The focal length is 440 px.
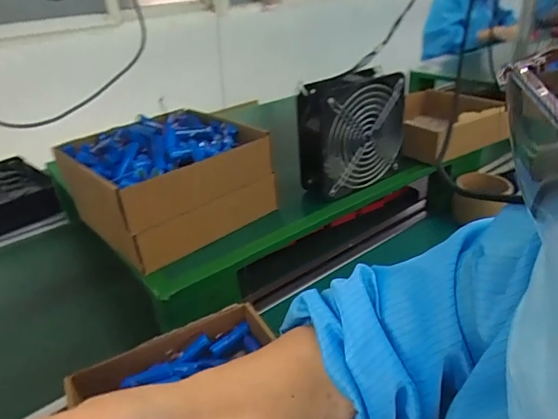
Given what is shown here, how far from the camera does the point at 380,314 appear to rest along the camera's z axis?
327 mm

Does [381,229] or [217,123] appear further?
[381,229]

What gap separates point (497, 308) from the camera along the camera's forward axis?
0.255 meters

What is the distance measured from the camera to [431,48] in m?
2.073

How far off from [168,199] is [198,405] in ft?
0.768

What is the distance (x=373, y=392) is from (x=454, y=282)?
0.090 m

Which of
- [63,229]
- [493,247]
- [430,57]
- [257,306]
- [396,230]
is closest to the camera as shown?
[493,247]

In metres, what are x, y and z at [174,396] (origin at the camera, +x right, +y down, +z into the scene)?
(-0.069, 0.124, 0.290)

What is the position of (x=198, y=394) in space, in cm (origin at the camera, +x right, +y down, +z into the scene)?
(-5.4, 12.5, 29.3)

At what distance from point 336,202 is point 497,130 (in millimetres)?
328

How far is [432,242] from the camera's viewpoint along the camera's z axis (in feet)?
2.346

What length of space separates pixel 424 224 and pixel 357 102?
0.276 m

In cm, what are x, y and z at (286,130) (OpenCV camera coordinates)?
(1.3, -13.7, 76.1)

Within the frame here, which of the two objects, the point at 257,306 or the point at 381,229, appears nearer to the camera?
the point at 257,306

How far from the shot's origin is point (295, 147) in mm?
729

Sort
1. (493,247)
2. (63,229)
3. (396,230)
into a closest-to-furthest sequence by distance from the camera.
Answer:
(493,247)
(396,230)
(63,229)

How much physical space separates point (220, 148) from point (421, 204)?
1.354 feet

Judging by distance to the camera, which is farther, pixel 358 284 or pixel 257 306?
pixel 257 306

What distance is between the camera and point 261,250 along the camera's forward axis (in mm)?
511

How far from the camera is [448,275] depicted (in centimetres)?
29.6

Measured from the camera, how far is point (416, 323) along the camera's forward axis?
0.303m

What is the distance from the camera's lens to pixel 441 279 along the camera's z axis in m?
0.297

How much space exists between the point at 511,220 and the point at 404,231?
452 mm
